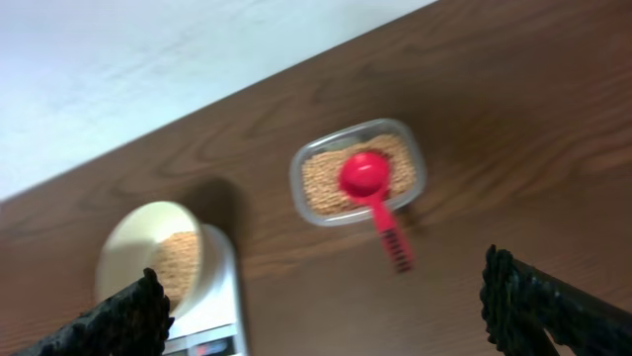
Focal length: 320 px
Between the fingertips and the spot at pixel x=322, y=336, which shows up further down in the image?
The spot at pixel x=322, y=336 is further down in the image.
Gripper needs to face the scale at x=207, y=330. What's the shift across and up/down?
The move is 14.8 centimetres left and 30.8 centimetres down.
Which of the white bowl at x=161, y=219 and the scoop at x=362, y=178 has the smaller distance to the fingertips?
The scoop, it's closer.
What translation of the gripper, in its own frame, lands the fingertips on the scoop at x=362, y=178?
Using the gripper's own axes, the move from the fingertips to the scoop at x=362, y=178 is 6.1 centimetres right, 9.9 centimetres down and 29.4 centimetres forward.
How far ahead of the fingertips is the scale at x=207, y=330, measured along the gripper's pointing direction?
Approx. 24.1 centimetres.
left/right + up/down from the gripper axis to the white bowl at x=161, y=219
In gripper coordinates, pointing the fingers straight at the white bowl at x=161, y=219 calls for a shift of 22.7 centimetres left and 18.3 centimetres down.
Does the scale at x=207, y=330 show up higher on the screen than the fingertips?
No.
